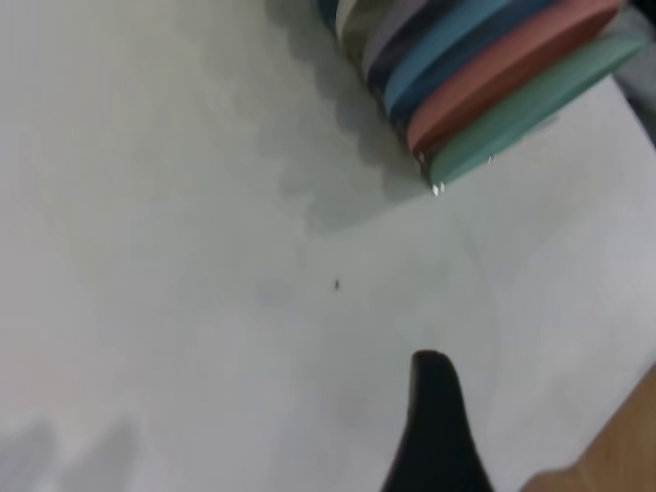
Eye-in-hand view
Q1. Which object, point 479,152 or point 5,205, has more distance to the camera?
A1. Point 479,152.

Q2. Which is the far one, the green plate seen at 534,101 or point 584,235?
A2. Point 584,235.

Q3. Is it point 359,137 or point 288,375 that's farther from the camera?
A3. Point 359,137.

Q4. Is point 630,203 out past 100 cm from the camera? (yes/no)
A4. No.

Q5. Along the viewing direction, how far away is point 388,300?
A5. 54.2 cm.

